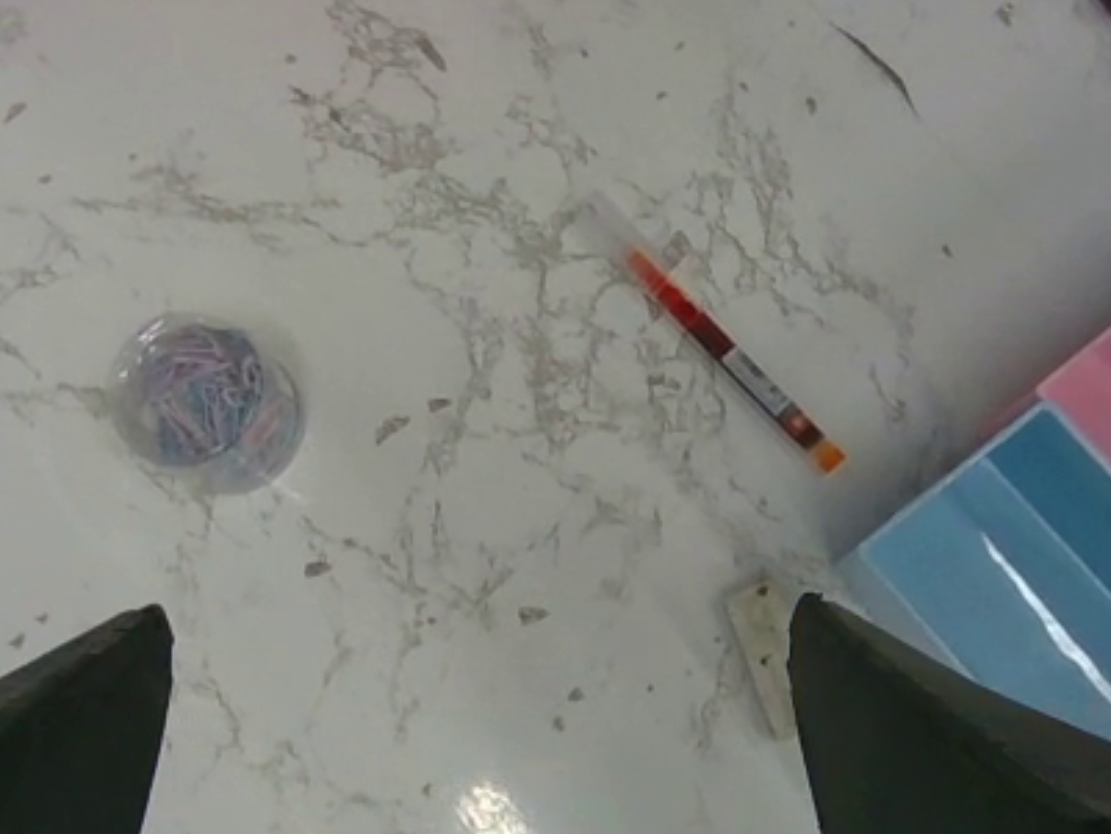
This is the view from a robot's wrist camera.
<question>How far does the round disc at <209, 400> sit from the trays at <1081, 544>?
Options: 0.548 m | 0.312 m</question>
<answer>0.312 m</answer>
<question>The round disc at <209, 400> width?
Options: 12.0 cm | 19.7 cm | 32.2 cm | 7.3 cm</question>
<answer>7.3 cm</answer>
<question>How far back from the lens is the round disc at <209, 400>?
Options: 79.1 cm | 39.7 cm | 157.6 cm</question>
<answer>39.7 cm</answer>
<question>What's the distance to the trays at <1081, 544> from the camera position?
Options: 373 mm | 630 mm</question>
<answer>373 mm</answer>
